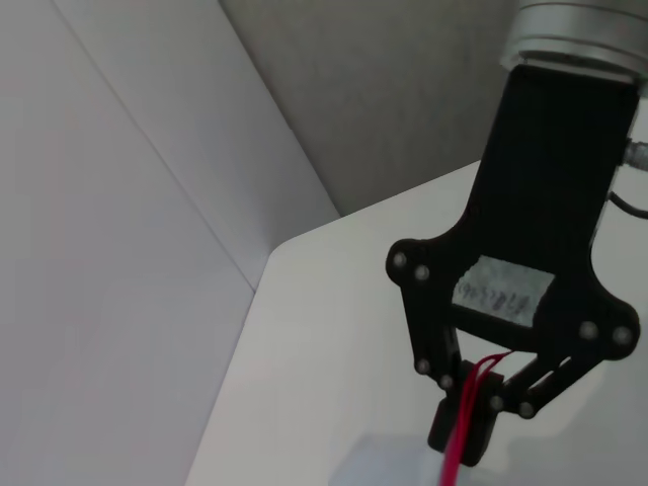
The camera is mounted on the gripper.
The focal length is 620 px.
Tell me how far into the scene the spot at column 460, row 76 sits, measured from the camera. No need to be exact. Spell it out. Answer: Forty-five centimetres.
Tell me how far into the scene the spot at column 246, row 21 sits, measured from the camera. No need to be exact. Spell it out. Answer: Forty-five centimetres.
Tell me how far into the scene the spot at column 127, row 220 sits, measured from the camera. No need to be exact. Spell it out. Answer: Thirty centimetres.
